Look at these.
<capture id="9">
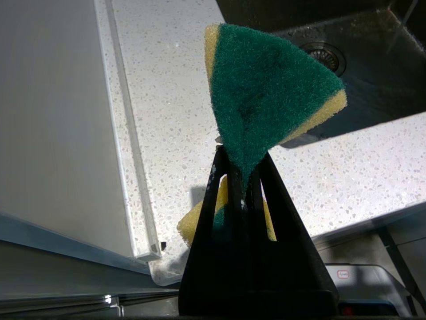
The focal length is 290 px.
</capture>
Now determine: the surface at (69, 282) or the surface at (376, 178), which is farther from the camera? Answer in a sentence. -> Comparing the surface at (69, 282) with the surface at (376, 178), the object at greater depth is the surface at (376, 178).
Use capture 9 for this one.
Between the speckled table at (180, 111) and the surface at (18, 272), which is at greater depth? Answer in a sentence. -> Comparing the surface at (18, 272) and the speckled table at (180, 111), the more distant object is the speckled table at (180, 111).
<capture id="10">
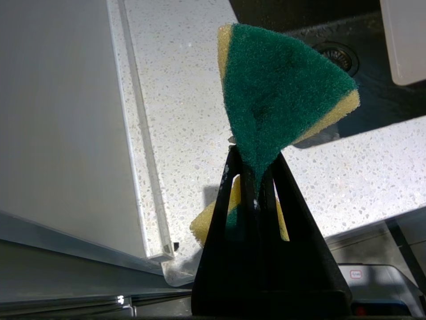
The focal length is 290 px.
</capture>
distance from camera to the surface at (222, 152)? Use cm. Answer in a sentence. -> The surface at (222, 152) has a depth from the camera of 33.4 cm.
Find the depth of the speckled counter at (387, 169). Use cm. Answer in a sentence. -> The speckled counter at (387, 169) lies at roughly 30.7 cm from the camera.
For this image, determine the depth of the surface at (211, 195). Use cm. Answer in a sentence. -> The z-distance from the camera to the surface at (211, 195) is 30.9 cm.
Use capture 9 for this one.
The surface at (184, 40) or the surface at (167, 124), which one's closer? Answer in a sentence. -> For the surface at (167, 124) versus the surface at (184, 40), closer to the camera is the surface at (167, 124).
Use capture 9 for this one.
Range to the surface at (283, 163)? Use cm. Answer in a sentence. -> From the lens, the surface at (283, 163) is about 32.2 cm away.
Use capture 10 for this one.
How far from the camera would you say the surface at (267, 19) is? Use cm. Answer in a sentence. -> The surface at (267, 19) is at a depth of 64.4 cm.
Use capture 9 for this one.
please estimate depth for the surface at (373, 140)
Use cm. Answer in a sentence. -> Looking through the camera, the surface at (373, 140) is about 33.2 cm away.
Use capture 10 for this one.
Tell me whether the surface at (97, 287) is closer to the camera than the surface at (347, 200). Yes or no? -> yes
